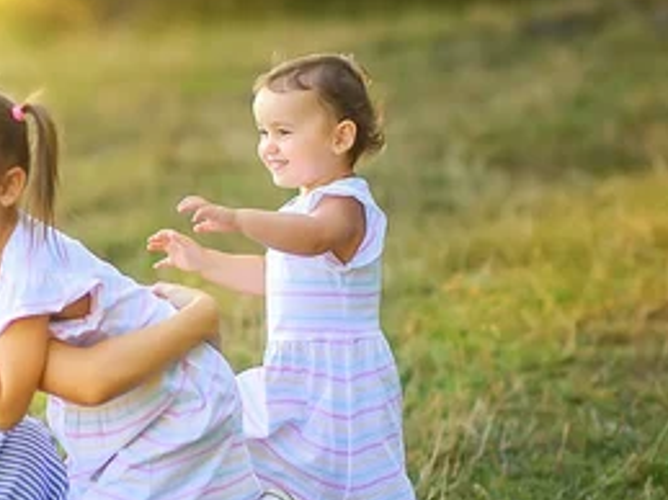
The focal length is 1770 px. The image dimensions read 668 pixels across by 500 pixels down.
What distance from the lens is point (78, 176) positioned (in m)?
9.49

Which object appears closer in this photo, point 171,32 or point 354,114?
point 354,114

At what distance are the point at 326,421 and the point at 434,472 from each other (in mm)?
1194

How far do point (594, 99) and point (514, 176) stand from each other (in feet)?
4.70

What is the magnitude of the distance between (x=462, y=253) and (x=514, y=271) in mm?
368

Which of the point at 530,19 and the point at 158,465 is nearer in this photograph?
the point at 158,465

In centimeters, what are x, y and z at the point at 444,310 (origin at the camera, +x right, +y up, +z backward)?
(41, -23, -663)

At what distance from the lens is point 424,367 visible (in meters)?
6.06

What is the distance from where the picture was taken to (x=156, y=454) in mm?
3497

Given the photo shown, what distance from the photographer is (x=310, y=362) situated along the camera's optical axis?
3.99 meters

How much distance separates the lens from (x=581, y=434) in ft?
17.9

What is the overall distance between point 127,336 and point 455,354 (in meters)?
2.80

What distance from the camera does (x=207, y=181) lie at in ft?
29.9

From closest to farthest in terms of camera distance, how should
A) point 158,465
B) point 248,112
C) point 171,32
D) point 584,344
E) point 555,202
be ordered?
1. point 158,465
2. point 584,344
3. point 555,202
4. point 248,112
5. point 171,32

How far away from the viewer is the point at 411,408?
18.4ft

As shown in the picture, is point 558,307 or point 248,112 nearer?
point 558,307

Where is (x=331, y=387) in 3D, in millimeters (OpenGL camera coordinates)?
(-6, -309, -3963)

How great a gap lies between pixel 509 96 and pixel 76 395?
728 centimetres

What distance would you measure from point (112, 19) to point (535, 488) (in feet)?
37.5

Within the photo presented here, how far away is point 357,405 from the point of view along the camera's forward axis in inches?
156

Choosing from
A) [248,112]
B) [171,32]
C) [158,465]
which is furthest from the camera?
[171,32]

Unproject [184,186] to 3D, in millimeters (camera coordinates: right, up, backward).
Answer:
(-764, 324, -9022)

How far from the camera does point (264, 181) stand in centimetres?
902
